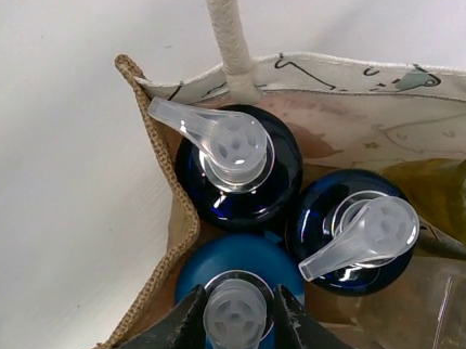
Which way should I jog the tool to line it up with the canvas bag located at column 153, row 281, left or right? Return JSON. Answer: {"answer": "left"}
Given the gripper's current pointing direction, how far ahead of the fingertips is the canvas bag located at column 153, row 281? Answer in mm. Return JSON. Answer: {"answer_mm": 9}
